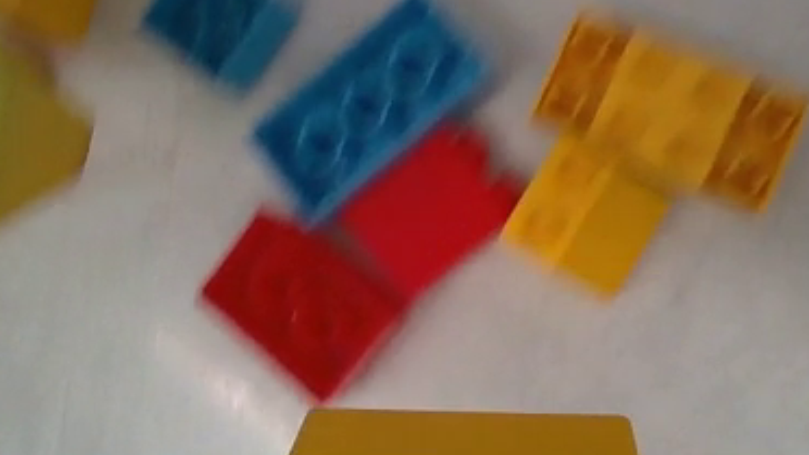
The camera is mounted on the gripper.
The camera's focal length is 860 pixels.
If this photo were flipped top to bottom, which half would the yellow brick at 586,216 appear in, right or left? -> Right
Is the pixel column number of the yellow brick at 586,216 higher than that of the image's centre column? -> Yes
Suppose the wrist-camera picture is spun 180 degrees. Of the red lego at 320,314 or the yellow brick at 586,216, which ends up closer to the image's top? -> The red lego
